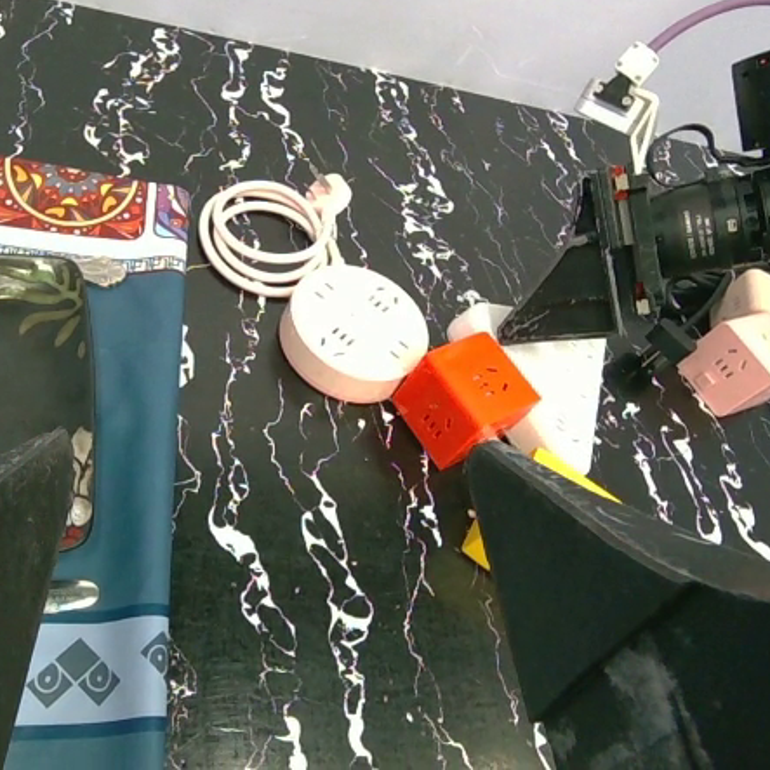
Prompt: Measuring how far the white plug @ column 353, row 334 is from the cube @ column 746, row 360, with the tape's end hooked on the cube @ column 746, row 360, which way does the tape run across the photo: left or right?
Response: left

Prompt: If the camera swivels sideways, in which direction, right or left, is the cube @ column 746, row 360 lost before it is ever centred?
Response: left

